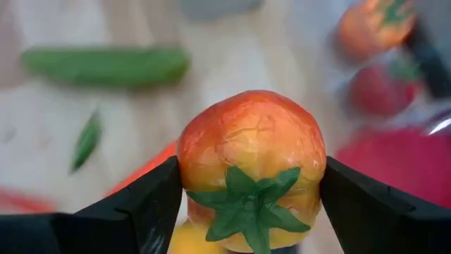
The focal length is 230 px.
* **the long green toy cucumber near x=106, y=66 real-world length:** 158 millimeters
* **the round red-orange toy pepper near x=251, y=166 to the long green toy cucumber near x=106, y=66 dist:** 208 millimeters
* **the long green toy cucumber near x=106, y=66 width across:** 43 millimeters
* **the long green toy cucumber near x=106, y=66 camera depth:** 230 millimeters
